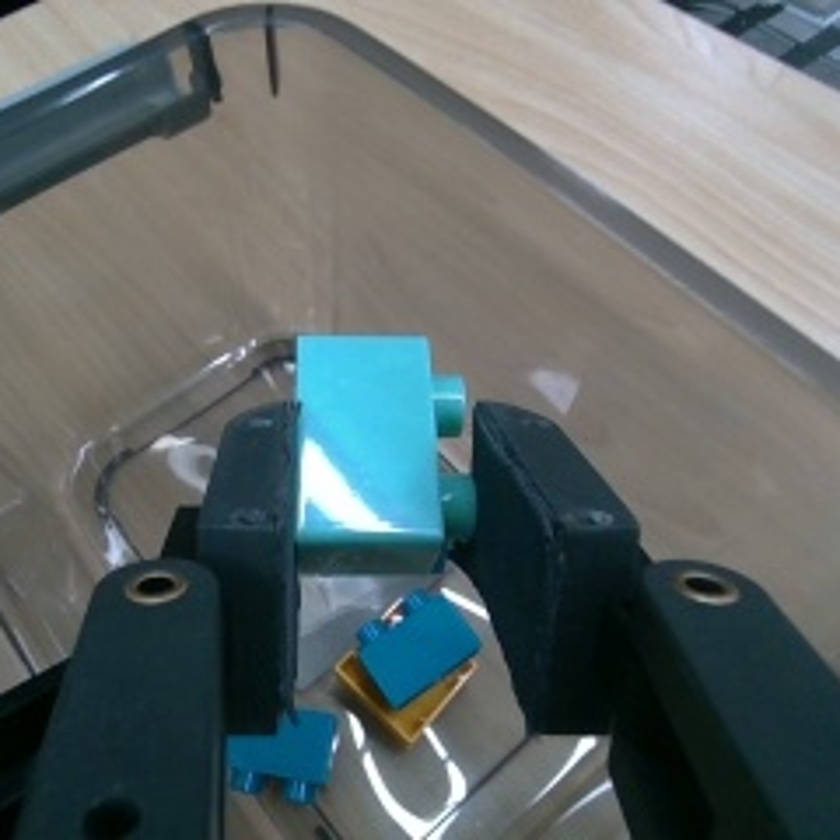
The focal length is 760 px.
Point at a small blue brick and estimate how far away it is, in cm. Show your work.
Position in the image: (411, 652)
Opposite edges: (372, 674), (458, 613)
Size in the image = √((458 - 372)² + (674 - 613)²) = 105 px
Real size ≈ 3.1 cm
Distance = focal length · real size / size in the image = 760 · 3.1 / 105 = 22.4 cm
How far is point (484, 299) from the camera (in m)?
0.222
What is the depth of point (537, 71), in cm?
40.4
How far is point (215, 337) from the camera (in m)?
0.312
